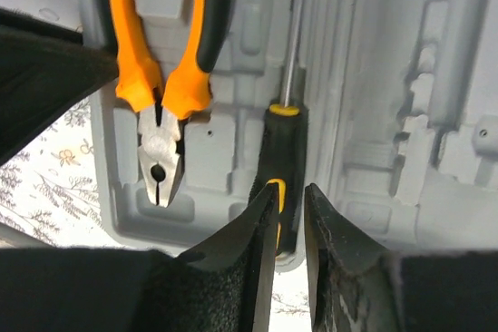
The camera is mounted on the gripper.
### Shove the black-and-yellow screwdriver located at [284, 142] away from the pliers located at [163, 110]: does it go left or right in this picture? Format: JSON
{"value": "right"}

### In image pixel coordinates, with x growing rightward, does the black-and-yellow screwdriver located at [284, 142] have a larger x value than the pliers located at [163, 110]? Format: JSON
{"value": "yes"}

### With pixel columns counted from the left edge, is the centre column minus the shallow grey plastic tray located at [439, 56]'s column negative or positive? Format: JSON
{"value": "negative"}

